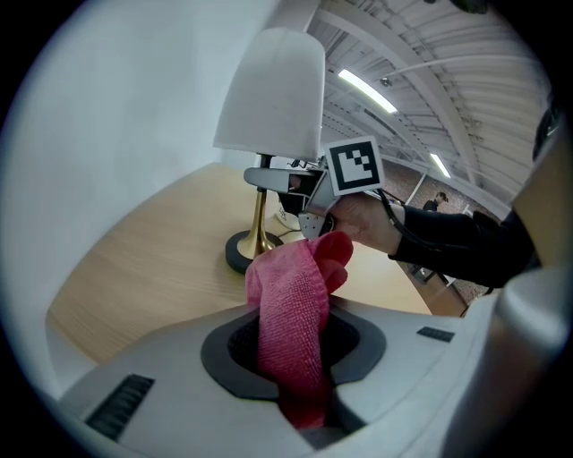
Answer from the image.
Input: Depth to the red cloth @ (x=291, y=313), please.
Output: 7 centimetres
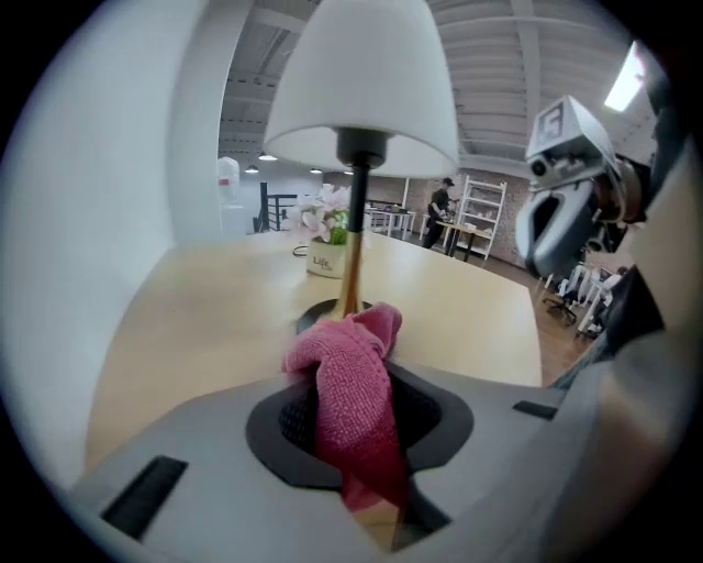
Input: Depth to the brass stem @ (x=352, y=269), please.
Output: 17 centimetres
